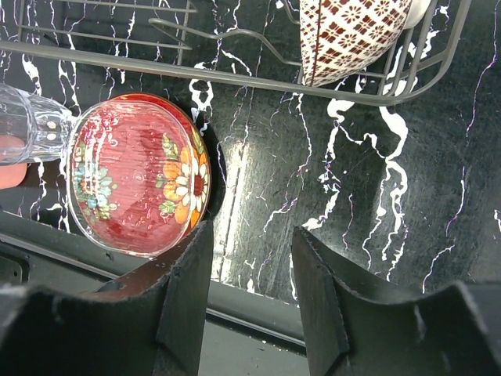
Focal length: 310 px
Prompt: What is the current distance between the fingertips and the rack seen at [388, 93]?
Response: 17.1 cm

